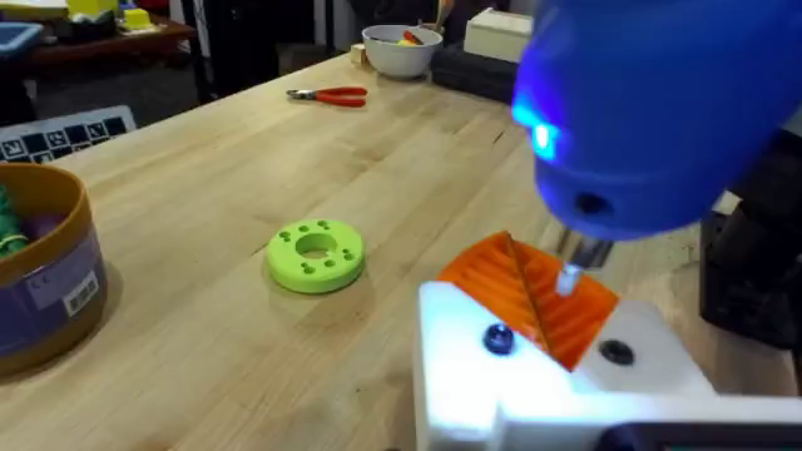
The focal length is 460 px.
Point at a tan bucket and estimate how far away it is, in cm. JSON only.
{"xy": [36, 276], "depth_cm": 28.4}
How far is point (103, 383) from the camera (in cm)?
31.5
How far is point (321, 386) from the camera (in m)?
0.325
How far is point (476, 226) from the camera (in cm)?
49.7
